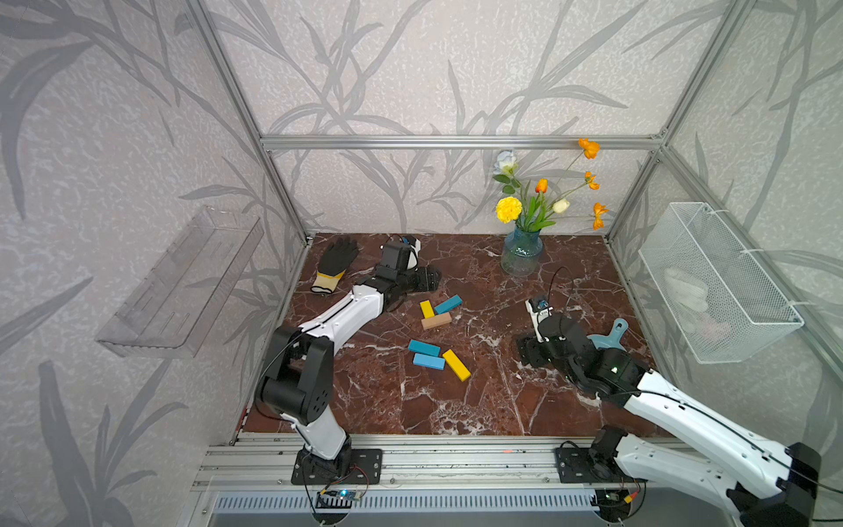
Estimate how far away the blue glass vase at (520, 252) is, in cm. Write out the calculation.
Physical size ≈ 11.2 cm
Endpoints: (503, 249), (538, 256)
Size in the image = √((538 - 503)² + (256 - 249)²) = 36 px
Focal length ≈ 320 px
Distance = focal length × physical size / size in the image = 320 × 11.2 / 36 = 99.6 cm
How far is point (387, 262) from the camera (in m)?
0.710
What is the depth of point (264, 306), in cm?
102.7
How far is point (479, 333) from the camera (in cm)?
97.4
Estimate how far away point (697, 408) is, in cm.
46.3
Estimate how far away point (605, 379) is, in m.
0.507
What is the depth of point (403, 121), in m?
0.941
